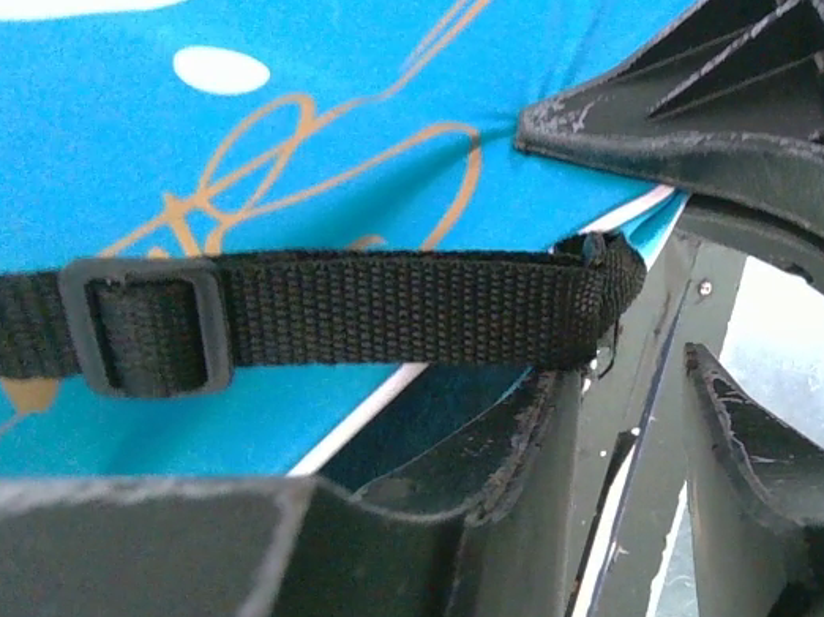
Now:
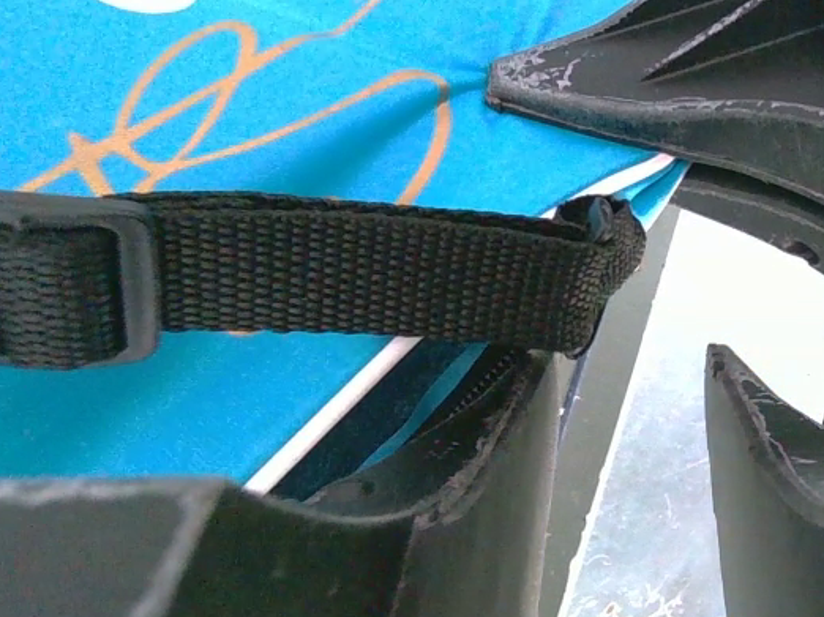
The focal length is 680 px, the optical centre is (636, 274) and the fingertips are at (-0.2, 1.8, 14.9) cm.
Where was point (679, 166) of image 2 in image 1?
[679, 196]
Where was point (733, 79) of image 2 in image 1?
[726, 112]
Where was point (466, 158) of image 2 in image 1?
[491, 198]
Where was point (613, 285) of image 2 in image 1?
[618, 309]
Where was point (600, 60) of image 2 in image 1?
[611, 103]
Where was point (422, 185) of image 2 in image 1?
[450, 224]
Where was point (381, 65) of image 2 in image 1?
[420, 120]
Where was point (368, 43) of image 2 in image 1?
[410, 102]
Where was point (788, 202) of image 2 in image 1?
[777, 226]
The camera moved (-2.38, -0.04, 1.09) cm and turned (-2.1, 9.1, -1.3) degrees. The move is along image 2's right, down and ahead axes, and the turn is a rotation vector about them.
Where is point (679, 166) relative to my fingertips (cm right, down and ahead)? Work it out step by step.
In image 1: (679, 196)
Lens distortion: small
With the camera's turn undone = (679, 196) rotated by (2.1, -9.1, 1.3) degrees = (573, 170)
Disparity in x = 573 - 679 = -106 px
Pixels from centre = 573 - 636 = -63 px
Depth = (focal length * move right - pixels from centre * move ahead) / disparity = (680 * (-2.38) - (-63) * 1.09) / (-106) = (-1618.4 - (-68.67)) / (-106) = -1549.73 / (-106) = 14.6 cm
Right of the camera = (x - centre x) * depth / focal length = (679 - 636) * 14.6 / 680 = 0.9 cm
Down from the camera = (y - centre y) * depth / focal length = (166 - 274) * 14.6 / 680 = -2.3 cm
From the fingertips = (right, down, depth) - fingertips = (0.9, -2.3, 14.6) - (-0.2, 1.8, 14.9) = (1.1, -4.1, -0.3) cm
Would closing now pinch that exact spot? no
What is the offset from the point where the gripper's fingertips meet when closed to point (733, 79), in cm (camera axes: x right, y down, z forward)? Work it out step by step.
In image 1: (726, 112)
Lens distortion: small
With the camera's turn undone = (726, 112) rotated by (2.1, -9.1, 1.3) degrees = (622, 88)
Disparity in x = 622 - 733 = -111 px
Pixels from centre = 622 - 636 = -14 px
Depth = (focal length * move right - pixels from centre * move ahead) / disparity = (680 * (-2.38) - (-14) * 1.09) / (-111) = (-1618.4 - (-15.26)) / (-111) = -1603.14 / (-111) = 14.4 cm
Right of the camera = (x - centre x) * depth / focal length = (733 - 636) * 14.4 / 680 = 2.1 cm
Down from the camera = (y - centre y) * depth / focal length = (79 - 274) * 14.4 / 680 = -4.1 cm
From the fingertips = (right, down, depth) - fingertips = (2.1, -4.1, 14.4) - (-0.2, 1.8, 14.9) = (2.3, -5.9, -0.5) cm
Would closing now pinch that exact spot? no
